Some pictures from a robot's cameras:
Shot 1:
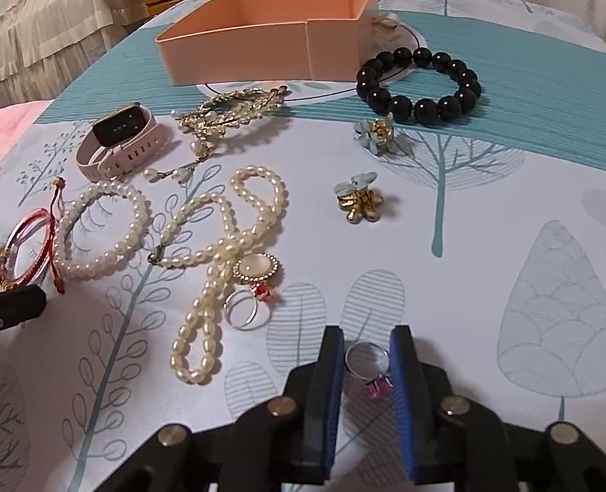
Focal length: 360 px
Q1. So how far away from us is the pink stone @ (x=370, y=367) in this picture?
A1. Maybe 12.4 cm.

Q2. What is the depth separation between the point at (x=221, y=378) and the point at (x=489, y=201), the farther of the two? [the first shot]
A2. By about 2.6 cm.

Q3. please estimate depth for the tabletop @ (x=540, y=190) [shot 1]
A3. The tabletop @ (x=540, y=190) sits about 15.6 cm away.

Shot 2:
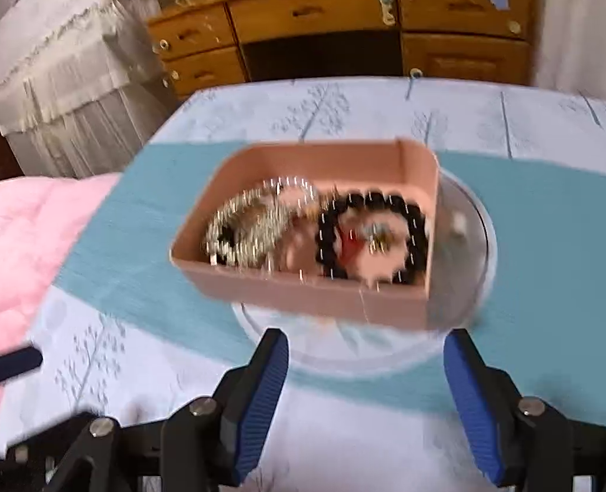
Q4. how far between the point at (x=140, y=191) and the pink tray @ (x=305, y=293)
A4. I'd say 28.2 cm.

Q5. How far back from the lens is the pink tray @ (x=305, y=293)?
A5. 21.0 cm.

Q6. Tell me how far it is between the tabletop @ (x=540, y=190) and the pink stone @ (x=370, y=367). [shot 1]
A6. Close to 12.8 cm.

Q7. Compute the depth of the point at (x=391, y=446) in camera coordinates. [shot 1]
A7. I'd say 10.6 cm.

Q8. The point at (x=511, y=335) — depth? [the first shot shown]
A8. 11.9 cm or so.

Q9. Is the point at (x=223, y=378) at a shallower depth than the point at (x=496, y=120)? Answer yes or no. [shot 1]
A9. Yes

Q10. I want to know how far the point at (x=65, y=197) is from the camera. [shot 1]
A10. Looks like 22.2 cm.

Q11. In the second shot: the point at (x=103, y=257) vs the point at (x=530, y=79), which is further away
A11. The point at (x=530, y=79).

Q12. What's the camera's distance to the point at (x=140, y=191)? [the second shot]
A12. Approximately 39.2 cm.

